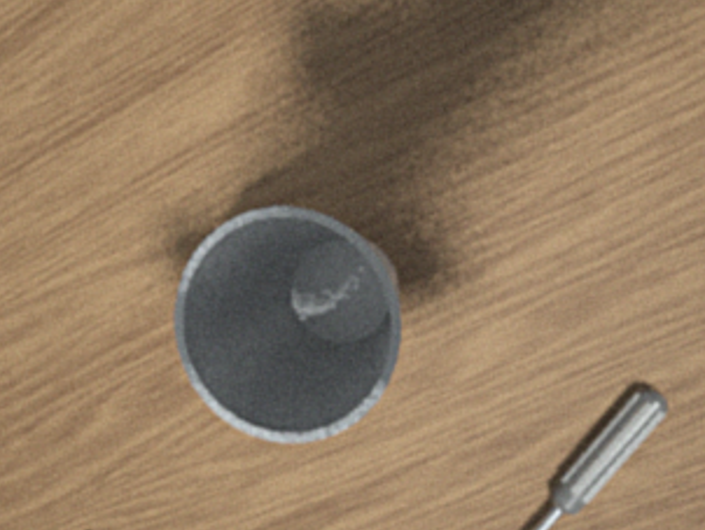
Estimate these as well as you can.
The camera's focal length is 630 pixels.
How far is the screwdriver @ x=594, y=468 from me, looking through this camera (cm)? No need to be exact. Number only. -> 27
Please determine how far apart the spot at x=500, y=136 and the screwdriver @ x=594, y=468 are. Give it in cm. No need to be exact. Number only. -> 14
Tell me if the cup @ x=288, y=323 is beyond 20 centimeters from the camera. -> yep
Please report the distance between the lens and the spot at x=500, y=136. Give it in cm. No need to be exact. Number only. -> 28
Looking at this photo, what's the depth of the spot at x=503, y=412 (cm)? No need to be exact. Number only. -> 29
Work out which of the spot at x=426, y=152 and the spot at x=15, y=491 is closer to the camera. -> spot at x=426, y=152
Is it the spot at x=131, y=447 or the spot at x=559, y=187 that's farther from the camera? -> spot at x=131, y=447
